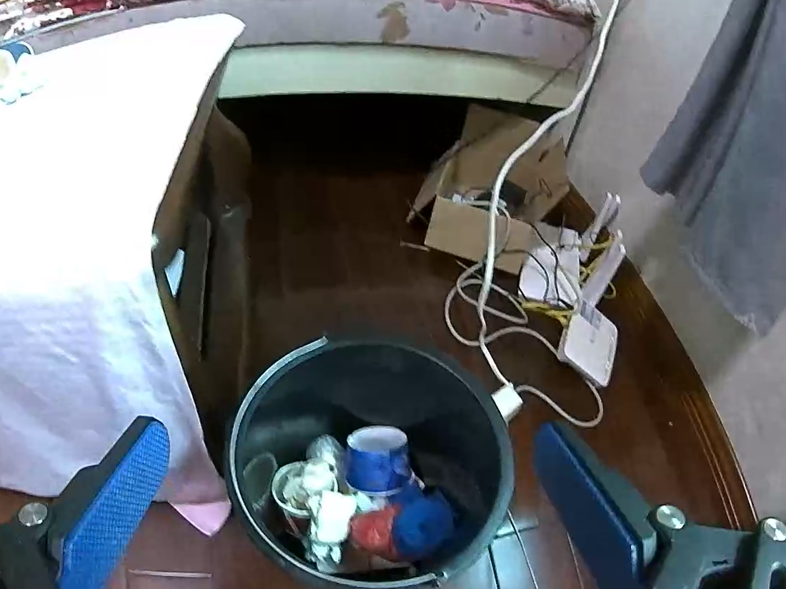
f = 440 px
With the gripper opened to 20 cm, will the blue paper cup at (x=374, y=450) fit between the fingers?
Yes
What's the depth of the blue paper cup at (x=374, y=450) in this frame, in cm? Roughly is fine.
48 cm
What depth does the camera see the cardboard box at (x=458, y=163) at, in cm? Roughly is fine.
95 cm
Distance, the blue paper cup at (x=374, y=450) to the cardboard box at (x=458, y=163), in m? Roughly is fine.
0.71 m
